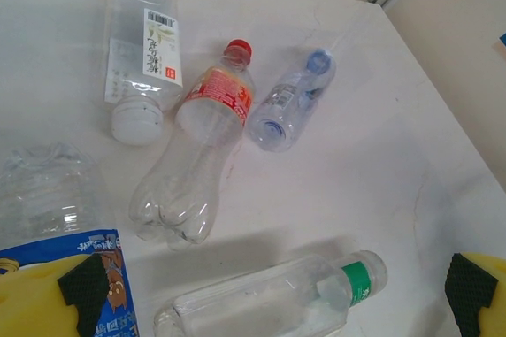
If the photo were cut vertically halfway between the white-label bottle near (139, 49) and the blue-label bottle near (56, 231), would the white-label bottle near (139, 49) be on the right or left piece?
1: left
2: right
2

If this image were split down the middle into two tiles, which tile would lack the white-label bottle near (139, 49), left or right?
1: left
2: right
2

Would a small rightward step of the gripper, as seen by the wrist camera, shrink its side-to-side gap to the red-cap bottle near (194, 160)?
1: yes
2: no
2

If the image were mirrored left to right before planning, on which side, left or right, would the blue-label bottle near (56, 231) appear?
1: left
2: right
2

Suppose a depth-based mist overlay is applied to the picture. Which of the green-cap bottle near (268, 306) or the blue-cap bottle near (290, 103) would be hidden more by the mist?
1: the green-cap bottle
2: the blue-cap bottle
2

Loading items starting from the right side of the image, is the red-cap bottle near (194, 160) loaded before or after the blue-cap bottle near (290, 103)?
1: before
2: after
2

